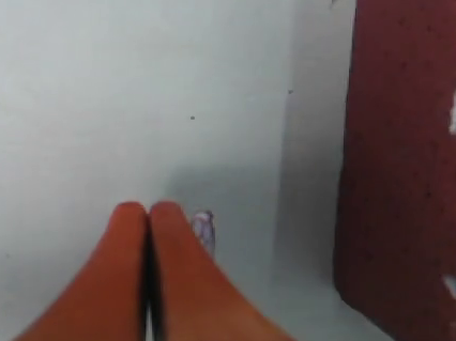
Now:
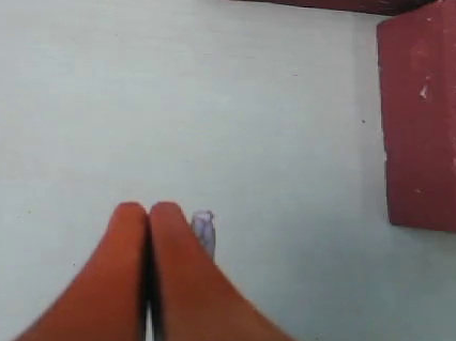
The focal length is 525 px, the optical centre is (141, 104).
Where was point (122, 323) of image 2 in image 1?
on the gripper
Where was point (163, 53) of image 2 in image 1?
out of view
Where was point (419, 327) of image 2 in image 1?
out of view
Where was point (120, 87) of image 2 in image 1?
out of view
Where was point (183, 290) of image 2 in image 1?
on the gripper
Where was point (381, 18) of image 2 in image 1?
out of view
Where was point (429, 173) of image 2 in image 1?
out of view
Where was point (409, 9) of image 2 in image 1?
out of view
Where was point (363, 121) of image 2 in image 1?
out of view
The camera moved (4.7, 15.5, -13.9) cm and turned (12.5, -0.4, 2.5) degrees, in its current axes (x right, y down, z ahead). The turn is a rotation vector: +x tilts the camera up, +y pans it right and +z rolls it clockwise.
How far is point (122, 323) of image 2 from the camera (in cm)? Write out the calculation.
Match in image 1: it moves with the camera, so can't triangulate
Depth by eye ≈ 7.1 cm
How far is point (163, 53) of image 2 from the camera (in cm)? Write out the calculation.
Match in image 1: out of view, so can't triangulate
Depth by eye ≈ 28.3 cm
